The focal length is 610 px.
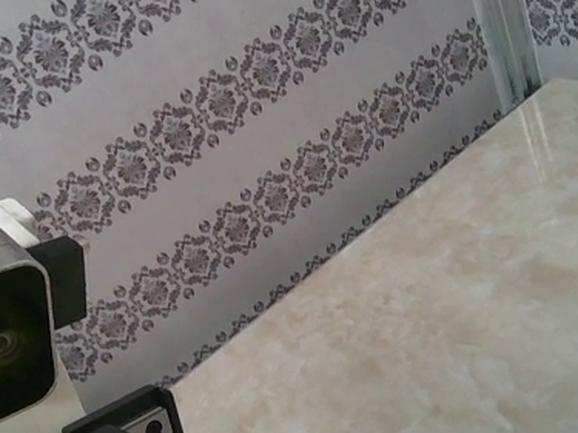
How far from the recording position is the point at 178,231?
0.673m

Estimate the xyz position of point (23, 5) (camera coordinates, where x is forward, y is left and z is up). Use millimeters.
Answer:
(540, 237, 189)

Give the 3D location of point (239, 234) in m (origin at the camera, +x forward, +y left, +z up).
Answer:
(0.714, 0.059, -0.022)

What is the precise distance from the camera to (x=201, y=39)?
0.629 meters

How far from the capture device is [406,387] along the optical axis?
514mm

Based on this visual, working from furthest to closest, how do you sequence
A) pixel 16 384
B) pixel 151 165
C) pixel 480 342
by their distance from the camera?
pixel 151 165
pixel 480 342
pixel 16 384

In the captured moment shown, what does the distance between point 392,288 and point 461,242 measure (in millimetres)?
85

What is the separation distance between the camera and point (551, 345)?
0.488m

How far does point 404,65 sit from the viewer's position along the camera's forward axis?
0.763 m

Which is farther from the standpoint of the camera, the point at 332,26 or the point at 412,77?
the point at 412,77

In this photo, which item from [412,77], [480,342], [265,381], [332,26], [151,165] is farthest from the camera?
[412,77]

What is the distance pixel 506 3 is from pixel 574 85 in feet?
0.425

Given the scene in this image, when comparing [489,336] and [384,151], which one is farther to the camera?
[384,151]

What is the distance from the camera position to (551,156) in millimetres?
676

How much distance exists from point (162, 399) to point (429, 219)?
53.5cm

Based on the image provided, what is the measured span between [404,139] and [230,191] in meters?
0.245

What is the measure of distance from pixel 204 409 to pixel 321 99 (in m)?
0.372

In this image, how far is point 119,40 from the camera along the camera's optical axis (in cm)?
58.9

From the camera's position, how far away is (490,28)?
0.802m

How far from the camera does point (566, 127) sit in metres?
0.703

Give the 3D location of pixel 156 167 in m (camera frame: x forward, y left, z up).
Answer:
(0.642, 0.141, 0.052)

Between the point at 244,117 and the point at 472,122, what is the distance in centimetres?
33.6
